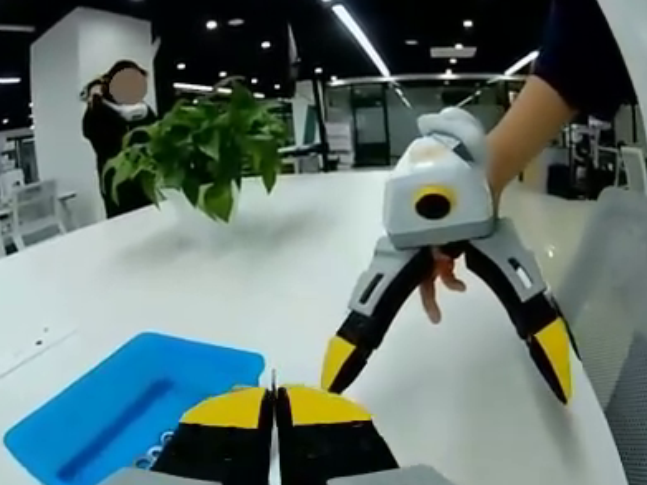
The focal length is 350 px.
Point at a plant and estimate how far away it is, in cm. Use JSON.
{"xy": [210, 141], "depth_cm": 59.7}
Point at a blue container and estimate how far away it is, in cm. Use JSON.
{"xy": [108, 417], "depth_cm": 22.8}
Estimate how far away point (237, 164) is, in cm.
66.1
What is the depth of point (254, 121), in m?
0.68
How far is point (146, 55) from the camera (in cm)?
339.6
